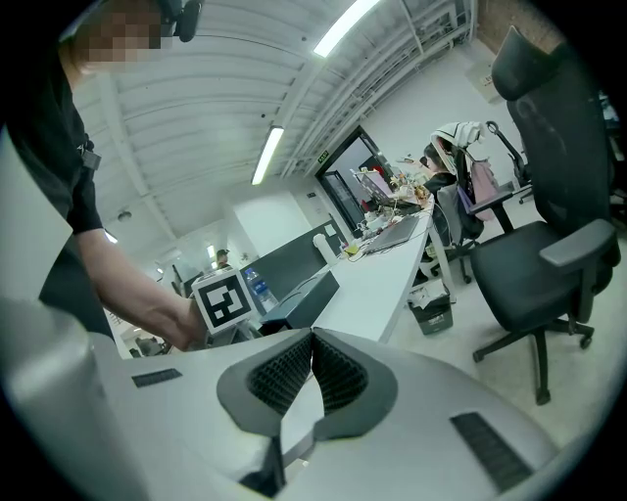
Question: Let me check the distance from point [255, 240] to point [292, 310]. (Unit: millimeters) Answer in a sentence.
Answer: The 3D distance between point [255, 240] and point [292, 310] comes to 2591 mm.

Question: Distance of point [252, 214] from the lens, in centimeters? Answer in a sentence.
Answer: The distance from the camera to point [252, 214] is 276.9 cm.

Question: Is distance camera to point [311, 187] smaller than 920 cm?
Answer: Yes

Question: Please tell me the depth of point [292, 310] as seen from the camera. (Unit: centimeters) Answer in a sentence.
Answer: The estimated depth of point [292, 310] from the camera is 33.9 cm.

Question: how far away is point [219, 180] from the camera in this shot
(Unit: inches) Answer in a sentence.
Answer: Point [219, 180] lies at roughly 91.7 in from the camera.

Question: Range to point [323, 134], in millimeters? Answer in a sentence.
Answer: The camera sees point [323, 134] at a depth of 2745 mm.

